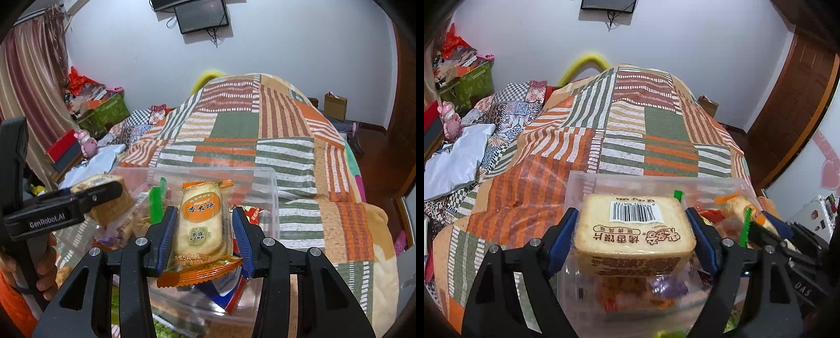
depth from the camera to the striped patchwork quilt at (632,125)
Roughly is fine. 342 millimeters
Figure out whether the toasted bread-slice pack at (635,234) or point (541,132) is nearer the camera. the toasted bread-slice pack at (635,234)
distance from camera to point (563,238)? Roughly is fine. 79 millimeters
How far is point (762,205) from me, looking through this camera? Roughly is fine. 281 millimeters
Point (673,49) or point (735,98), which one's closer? point (673,49)
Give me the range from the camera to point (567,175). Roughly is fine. 235 millimeters
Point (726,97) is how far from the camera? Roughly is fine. 1492 millimeters
